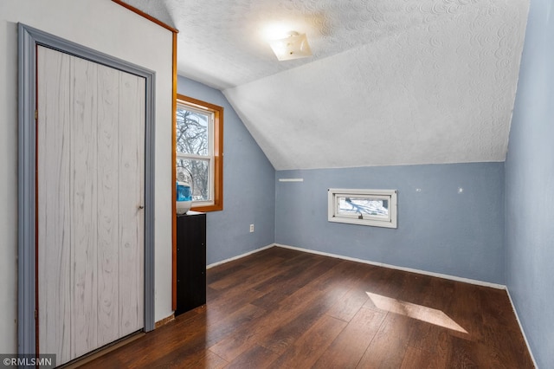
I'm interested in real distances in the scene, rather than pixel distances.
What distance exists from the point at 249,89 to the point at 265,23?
122 cm

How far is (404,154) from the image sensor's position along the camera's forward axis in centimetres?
308

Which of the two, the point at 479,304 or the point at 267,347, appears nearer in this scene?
the point at 267,347

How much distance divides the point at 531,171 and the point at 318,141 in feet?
6.99

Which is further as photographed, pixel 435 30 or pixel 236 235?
pixel 236 235

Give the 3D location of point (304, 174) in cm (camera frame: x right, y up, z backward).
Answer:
(41, 15, -401)

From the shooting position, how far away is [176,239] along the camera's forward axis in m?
2.09

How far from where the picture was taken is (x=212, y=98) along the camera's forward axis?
3.29 m

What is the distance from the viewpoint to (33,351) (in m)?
1.38

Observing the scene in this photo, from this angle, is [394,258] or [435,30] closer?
[435,30]

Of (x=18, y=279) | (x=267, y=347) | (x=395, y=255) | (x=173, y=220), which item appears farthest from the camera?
(x=395, y=255)

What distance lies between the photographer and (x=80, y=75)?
5.17ft

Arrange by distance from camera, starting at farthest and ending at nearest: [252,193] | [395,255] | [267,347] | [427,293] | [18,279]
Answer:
[252,193] > [395,255] > [427,293] > [267,347] > [18,279]

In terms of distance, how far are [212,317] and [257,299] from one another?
46cm

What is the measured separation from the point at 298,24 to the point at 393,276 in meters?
2.68

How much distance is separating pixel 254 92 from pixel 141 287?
2361mm

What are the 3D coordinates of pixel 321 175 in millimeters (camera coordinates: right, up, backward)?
(650, 132, -3852)

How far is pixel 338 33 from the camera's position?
2100 millimetres

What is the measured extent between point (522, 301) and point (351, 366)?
1359 millimetres

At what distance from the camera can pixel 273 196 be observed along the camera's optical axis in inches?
169

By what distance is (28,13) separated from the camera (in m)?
1.37

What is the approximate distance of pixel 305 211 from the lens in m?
3.97

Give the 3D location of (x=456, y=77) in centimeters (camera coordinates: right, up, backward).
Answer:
(150, 89, -220)
